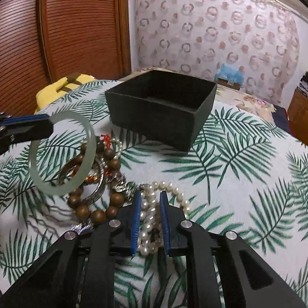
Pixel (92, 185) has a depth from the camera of 14.7 cm.
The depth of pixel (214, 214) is 12.2 cm.
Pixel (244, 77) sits 145.4 cm from the camera.
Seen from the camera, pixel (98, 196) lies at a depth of 13.5 cm.
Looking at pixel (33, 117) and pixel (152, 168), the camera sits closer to pixel (33, 117).
